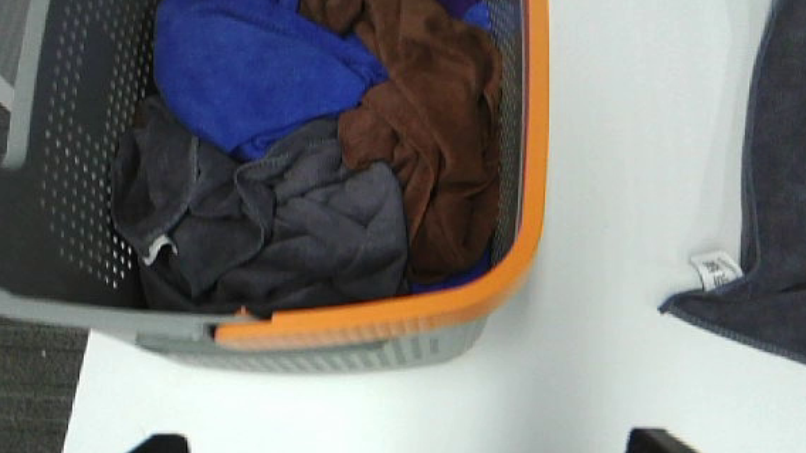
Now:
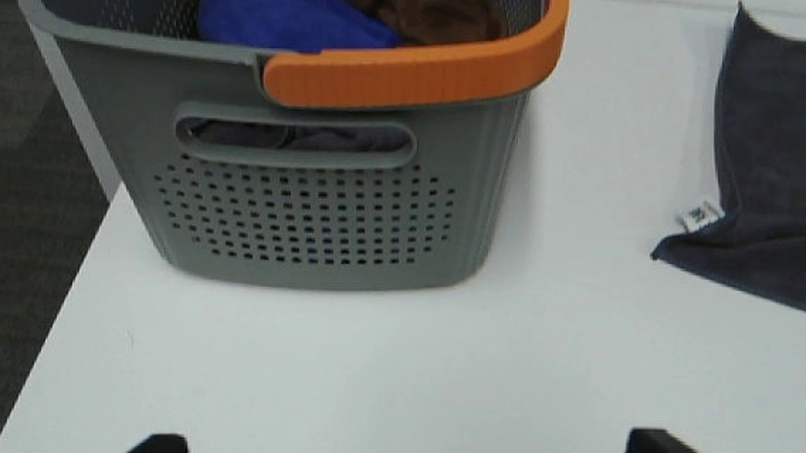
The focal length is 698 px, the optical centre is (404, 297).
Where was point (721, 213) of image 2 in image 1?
[737, 271]
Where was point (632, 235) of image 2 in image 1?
[641, 279]
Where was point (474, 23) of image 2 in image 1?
[463, 61]
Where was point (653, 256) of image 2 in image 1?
[661, 310]
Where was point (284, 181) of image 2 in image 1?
hidden
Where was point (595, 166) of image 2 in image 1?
[605, 193]
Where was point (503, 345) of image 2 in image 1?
[501, 429]
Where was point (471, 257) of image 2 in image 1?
[466, 347]
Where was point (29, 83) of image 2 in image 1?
out of view
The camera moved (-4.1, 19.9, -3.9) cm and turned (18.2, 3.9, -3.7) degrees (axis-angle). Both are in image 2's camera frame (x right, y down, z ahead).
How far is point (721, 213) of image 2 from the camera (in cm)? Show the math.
Same point in image 1: (737, 271)
Lens distortion: small
With the camera's turn undone = (737, 271) rotated by (-18.2, -3.9, 3.7) degrees = (687, 516)
Parallax in y = 516 − 213 = 303 px
Pixels from centre = 516 − 297 = 219 px
Depth = (focal length × move down − pixels from centre × move ahead) / parallax = (698 × 19.9 − 219 × (-3.9)) / 303 = (13890.2 − (-854.1)) / 303 = 14744.3 / 303 = 48.7 cm
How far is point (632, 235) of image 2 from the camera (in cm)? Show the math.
Same point in image 1: (641, 279)
Lens distortion: small
With the camera's turn undone = (641, 279) rotated by (-18.2, -3.9, 3.7) degrees = (592, 519)
Parallax in y = 519 − 235 = 284 px
Pixels from centre = 519 − 297 = 222 px
Depth = (focal length × move down − pixels from centre × move ahead) / parallax = (698 × 19.9 − 222 × (-3.9)) / 284 = (13890.2 − (-865.8)) / 284 = 14756 / 284 = 52.0 cm
